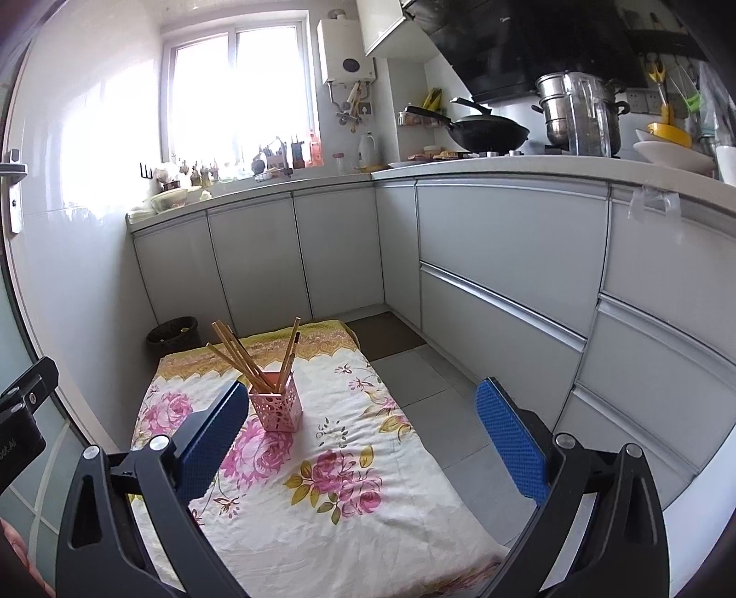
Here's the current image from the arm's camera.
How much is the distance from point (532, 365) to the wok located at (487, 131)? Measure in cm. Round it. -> 78 cm.
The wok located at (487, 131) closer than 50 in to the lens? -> Yes.
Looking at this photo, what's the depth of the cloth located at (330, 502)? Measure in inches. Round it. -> 14 in.
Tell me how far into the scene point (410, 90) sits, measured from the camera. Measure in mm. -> 1378 mm.
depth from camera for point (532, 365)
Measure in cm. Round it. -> 64 cm.
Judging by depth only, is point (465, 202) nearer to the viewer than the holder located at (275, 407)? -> No.
